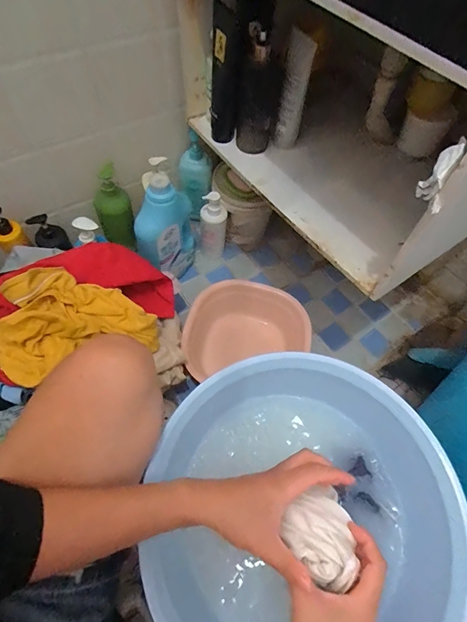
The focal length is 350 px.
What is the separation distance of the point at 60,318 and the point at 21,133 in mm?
401

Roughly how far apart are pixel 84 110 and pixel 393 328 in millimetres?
898

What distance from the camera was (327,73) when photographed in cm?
79.8

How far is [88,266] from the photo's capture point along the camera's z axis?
2.297 ft

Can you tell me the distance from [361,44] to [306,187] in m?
0.356

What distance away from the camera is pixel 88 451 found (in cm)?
34.5

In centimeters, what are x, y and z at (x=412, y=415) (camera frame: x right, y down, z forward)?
(25.1, 14.6, 48.6)

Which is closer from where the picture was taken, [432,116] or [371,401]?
[371,401]

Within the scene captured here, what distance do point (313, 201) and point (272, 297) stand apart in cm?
26.7

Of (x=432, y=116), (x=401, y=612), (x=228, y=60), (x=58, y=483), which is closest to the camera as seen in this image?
(x=58, y=483)

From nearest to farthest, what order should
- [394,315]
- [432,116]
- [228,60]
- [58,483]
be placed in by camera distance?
[58,483], [228,60], [432,116], [394,315]

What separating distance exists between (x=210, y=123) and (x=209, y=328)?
46.2cm

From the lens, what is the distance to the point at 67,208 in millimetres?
861

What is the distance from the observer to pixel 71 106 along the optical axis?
687 millimetres

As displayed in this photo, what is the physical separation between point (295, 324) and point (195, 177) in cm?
46.9

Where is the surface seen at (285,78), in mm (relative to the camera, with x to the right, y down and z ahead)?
(93, -419, 627)

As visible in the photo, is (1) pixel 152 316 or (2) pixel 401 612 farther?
(1) pixel 152 316

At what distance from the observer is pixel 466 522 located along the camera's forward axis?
1.363ft

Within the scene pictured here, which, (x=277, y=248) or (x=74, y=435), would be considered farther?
(x=277, y=248)

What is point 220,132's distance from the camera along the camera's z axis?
28.63 inches

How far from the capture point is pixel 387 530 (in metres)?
0.505

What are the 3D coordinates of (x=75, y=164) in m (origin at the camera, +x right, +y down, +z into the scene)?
(-0.354, -0.329, 0.779)

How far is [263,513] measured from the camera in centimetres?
32.5
